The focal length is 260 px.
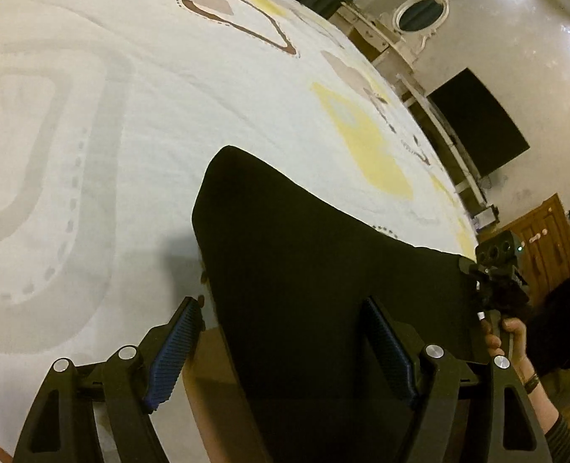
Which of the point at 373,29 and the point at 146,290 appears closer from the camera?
the point at 146,290

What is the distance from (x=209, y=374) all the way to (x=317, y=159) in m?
0.21

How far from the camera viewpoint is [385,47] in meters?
1.72

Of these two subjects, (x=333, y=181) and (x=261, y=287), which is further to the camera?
(x=333, y=181)

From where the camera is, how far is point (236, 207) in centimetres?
10.9

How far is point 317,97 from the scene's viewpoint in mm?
325

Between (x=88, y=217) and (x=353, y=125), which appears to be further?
(x=353, y=125)

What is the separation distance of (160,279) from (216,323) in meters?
0.03

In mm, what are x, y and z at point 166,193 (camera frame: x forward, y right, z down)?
(127, -64, -21)

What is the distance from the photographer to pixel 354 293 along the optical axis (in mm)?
118

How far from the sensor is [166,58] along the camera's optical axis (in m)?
0.17

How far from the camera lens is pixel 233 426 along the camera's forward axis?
3.57 inches

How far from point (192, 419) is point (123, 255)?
0.261 feet

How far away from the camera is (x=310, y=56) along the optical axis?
1.415 ft

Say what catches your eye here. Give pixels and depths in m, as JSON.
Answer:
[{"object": "black fabric pants", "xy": [300, 287], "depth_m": 0.105}]

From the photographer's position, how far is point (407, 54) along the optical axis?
186.5 centimetres

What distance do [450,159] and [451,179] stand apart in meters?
0.15

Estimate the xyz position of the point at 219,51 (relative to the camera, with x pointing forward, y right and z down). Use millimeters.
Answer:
(231, -73, -202)
